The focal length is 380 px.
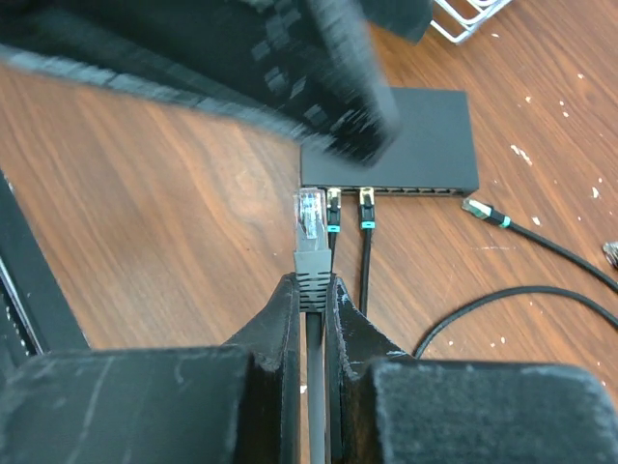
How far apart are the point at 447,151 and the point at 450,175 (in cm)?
2.3

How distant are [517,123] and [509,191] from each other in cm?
7.9

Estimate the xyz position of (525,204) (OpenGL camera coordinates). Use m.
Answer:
(0.202, 0.032, -0.364)

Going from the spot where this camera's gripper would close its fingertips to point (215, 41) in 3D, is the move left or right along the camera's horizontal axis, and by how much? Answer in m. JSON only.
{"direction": "left", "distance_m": 0.017}

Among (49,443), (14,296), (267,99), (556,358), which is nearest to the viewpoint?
(49,443)

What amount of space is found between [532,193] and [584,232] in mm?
62

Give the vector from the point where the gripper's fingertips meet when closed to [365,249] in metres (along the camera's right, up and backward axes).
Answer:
(0.043, 0.008, -0.177)

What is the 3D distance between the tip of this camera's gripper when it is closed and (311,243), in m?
0.024

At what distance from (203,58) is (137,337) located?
279 mm

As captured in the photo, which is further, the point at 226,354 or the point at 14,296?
the point at 14,296

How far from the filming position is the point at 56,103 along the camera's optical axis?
338mm

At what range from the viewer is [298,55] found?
67 millimetres

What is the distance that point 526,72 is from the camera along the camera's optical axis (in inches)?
15.93

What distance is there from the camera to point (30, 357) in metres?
0.285

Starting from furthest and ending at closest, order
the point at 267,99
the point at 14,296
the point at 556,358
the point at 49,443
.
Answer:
the point at 556,358 > the point at 14,296 > the point at 267,99 > the point at 49,443

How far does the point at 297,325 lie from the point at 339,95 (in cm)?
5.4

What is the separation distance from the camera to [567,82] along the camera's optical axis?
0.407 meters

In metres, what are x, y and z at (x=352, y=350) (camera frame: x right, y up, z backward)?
(0.007, -0.023, -0.078)

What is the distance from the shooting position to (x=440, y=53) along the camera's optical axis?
398mm

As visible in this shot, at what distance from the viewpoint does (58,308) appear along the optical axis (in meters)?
0.298

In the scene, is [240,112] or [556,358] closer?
[240,112]

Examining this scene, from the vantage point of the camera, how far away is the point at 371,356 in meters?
0.075

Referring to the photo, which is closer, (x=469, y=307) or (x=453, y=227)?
(x=469, y=307)

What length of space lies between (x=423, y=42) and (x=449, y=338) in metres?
0.303

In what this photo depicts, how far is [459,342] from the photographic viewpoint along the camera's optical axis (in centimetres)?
32.4

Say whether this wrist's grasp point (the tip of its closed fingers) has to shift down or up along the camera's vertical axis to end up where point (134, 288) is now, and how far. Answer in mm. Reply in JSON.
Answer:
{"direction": "down", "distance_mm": 23}

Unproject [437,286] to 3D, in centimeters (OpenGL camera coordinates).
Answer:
(10.7, -4.3, -33.4)
